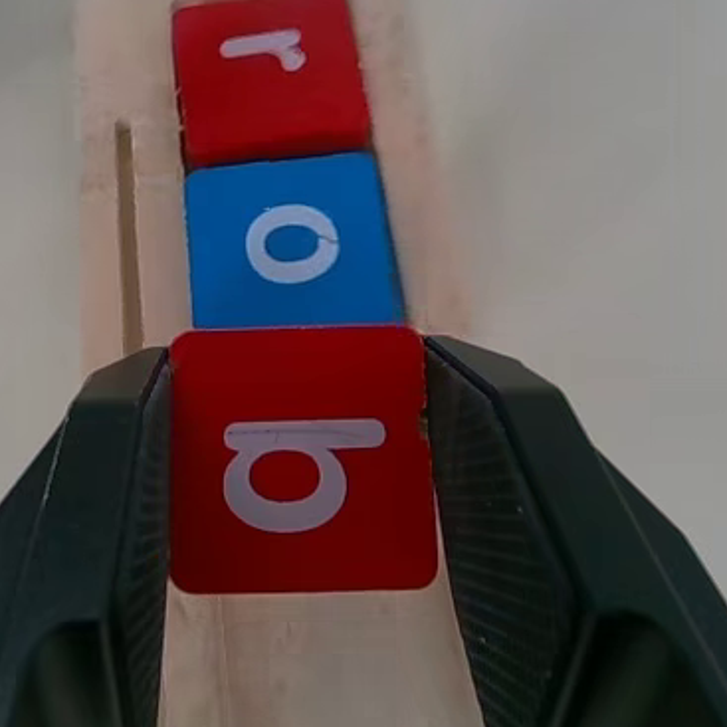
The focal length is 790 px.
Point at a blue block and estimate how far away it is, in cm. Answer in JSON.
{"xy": [290, 240], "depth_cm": 11.9}
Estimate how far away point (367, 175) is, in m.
0.12
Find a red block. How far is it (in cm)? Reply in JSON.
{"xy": [302, 464], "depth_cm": 9.4}
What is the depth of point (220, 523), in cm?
9.3
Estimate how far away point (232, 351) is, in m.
0.10
